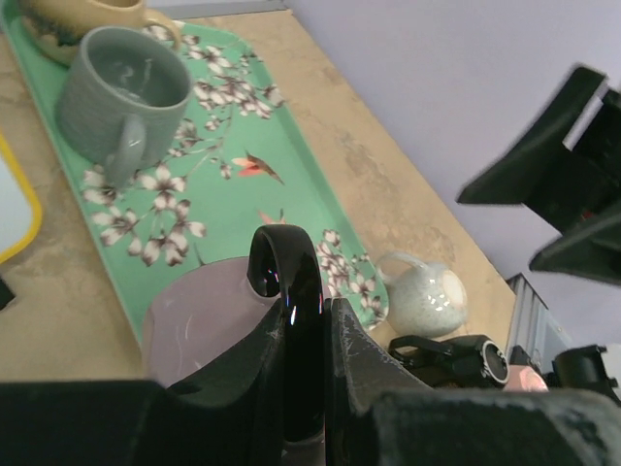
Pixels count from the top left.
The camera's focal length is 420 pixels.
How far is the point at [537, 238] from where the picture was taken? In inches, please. About 30.8 in.
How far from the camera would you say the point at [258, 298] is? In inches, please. Around 6.0 in.
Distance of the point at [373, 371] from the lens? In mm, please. Roughly 84 mm from the viewpoint.
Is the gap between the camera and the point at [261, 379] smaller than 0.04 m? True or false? False
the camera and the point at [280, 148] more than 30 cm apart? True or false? True
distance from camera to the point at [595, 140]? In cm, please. Roughly 27.0 cm.
